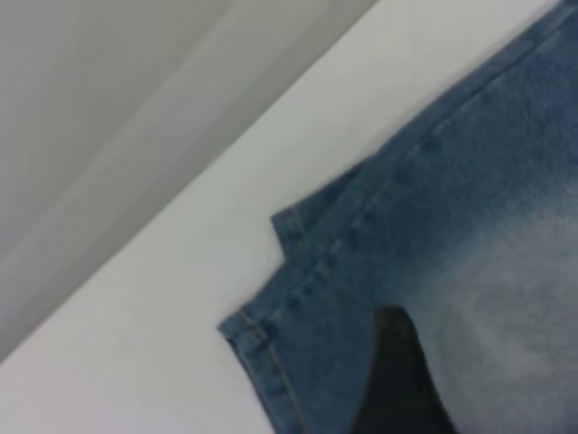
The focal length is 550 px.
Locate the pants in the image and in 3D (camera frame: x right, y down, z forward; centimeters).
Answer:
[433, 270], at (7.5, 2.6, 30.1)

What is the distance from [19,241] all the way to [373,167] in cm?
27.2

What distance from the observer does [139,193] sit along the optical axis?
0.407 m

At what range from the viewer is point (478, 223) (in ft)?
0.975

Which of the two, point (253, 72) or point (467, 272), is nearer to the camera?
point (467, 272)

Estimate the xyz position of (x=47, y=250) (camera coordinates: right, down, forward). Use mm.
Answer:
(-188, 21, 425)

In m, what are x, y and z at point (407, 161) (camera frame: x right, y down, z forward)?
(0.065, -0.036, 0.319)

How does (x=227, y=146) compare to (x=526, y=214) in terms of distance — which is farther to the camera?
(x=227, y=146)

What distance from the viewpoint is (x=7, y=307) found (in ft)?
1.446

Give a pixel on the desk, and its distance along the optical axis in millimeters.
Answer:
(181, 270), 371 millimeters

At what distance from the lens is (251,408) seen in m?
0.331

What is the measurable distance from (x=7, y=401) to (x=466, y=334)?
33.1 centimetres

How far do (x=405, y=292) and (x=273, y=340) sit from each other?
0.084m

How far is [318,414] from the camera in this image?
309 mm

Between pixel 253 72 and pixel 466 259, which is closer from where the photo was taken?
pixel 466 259

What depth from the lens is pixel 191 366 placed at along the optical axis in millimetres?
353

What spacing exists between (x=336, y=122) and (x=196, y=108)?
0.107 metres

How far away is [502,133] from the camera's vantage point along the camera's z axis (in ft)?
0.990

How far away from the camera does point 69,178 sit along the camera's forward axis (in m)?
0.398
